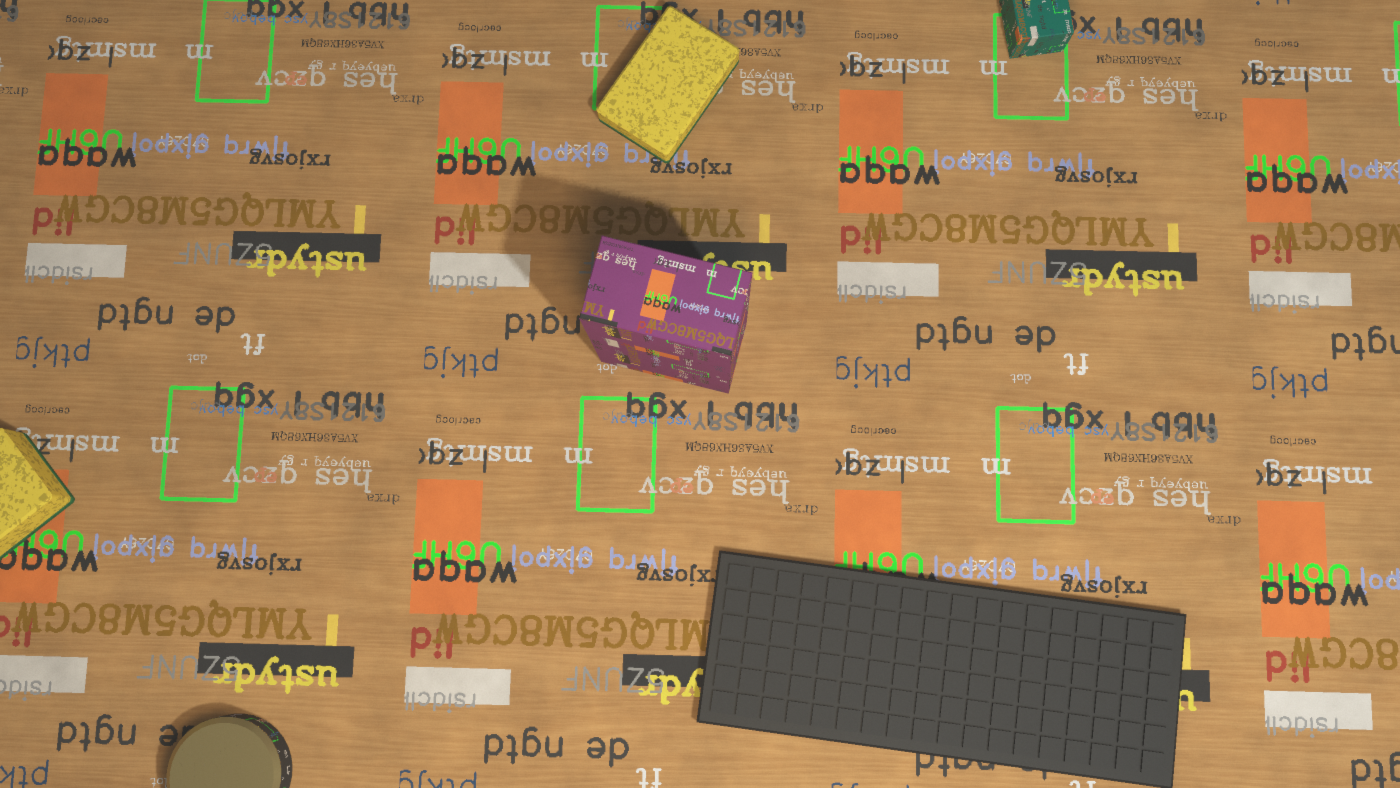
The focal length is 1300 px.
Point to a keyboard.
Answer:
(944,669)

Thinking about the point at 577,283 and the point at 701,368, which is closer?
the point at 701,368

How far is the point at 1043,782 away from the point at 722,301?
0.45 meters

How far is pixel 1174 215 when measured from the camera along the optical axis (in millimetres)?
1047

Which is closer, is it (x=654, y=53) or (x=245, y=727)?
(x=245, y=727)

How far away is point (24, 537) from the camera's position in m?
1.01

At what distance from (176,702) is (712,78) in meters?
0.64

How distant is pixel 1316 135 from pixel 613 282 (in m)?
0.60

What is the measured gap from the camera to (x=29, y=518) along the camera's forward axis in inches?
38.96

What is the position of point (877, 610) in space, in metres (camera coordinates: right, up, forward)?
(0.135, -0.164, 0.987)

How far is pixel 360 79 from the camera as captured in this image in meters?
1.07

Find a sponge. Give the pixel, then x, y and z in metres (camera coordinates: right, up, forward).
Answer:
(668, 84), at (-0.025, 0.248, 1.043)

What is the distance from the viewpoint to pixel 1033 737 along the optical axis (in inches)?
38.26

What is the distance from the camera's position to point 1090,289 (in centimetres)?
103.9

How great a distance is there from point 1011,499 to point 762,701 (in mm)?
249

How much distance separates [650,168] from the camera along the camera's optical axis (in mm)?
1059

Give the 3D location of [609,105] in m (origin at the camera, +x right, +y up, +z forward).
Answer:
(-0.072, 0.231, 1.041)

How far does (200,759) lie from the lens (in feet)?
3.15
